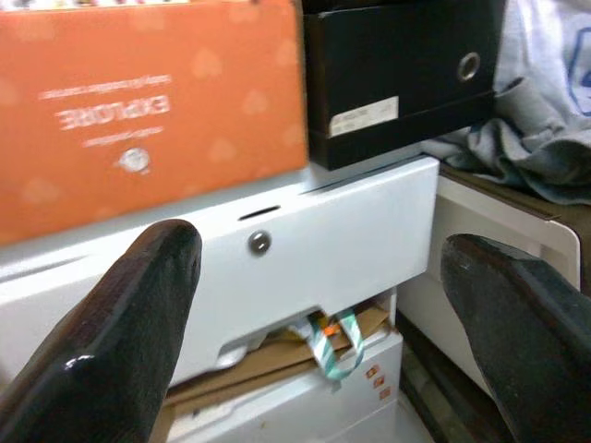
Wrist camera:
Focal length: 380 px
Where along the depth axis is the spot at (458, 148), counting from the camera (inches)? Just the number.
16.5
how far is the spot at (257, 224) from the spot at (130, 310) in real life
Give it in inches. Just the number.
11.2
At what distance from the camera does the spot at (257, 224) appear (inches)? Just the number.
13.6
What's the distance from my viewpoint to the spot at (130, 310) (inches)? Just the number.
2.5
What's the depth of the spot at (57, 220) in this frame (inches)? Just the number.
10.8
